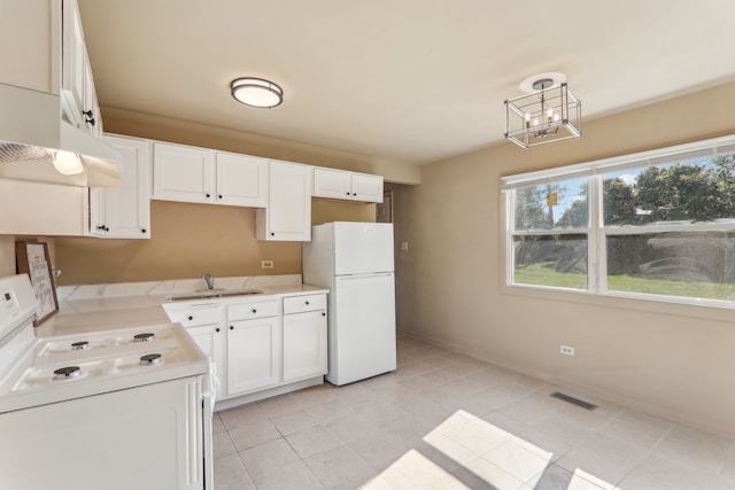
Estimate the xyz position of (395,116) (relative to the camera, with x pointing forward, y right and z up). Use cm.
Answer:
(306, 25, 113)

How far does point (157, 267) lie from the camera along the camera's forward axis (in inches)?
120

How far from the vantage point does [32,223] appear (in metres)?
1.57

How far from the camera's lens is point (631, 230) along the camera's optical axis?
9.58ft

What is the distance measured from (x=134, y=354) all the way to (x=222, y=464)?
1143mm

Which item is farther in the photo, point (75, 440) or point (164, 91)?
point (164, 91)

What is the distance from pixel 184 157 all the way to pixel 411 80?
74.6 inches

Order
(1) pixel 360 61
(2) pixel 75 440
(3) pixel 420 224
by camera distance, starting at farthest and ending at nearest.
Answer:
(3) pixel 420 224
(1) pixel 360 61
(2) pixel 75 440

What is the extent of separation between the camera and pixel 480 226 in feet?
13.3

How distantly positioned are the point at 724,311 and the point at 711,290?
0.16 m

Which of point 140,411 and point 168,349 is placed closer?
point 140,411

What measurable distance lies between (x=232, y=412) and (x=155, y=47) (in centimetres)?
261

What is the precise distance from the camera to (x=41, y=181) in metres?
1.57

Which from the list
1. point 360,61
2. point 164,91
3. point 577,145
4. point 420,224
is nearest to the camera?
point 360,61

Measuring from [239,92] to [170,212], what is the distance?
135 centimetres

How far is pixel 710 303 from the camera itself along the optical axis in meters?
2.52

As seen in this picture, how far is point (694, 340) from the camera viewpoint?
256cm

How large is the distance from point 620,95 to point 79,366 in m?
3.59

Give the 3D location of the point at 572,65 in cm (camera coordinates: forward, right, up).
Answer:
(219, 128, 112)

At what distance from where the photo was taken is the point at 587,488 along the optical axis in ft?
6.28

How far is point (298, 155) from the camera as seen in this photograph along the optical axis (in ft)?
12.5

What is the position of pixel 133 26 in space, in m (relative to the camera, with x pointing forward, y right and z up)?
(1.81, -1.21, 1.13)

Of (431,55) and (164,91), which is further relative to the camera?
(164,91)
